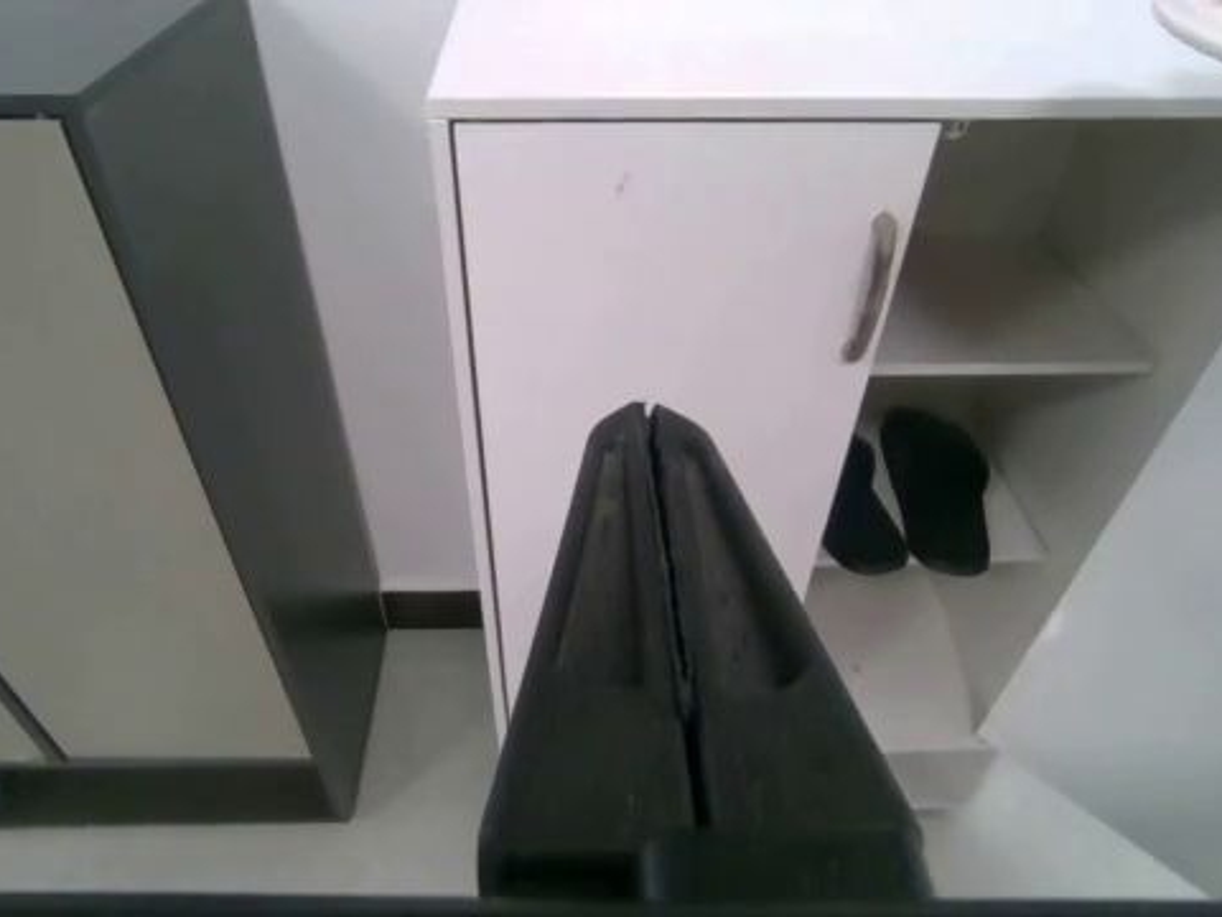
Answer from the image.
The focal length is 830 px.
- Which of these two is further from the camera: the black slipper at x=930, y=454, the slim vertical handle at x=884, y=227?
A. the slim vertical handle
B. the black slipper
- B.
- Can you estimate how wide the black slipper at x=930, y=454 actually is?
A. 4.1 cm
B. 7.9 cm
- B.
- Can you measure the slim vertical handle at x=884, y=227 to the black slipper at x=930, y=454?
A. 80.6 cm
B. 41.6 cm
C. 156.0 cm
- B.
